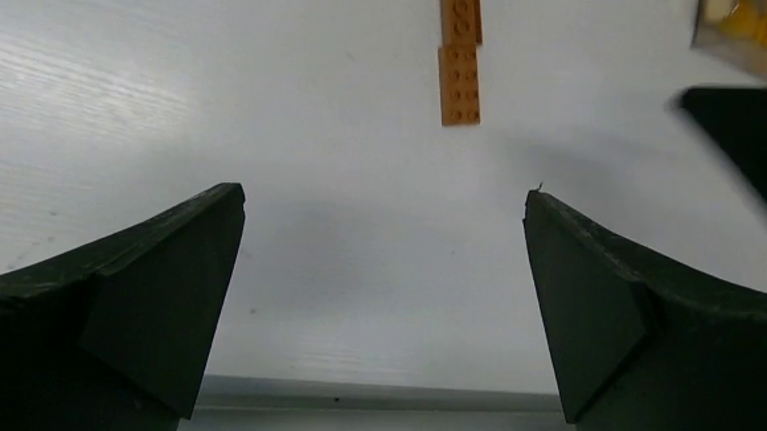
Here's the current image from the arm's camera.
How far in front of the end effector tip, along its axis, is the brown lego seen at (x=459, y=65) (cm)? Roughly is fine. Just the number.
23

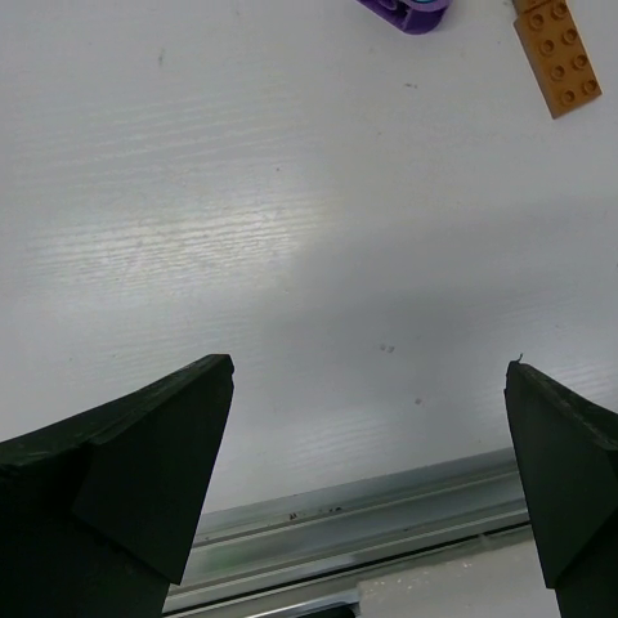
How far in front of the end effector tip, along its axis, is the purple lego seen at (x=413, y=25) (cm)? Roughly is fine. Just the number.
23

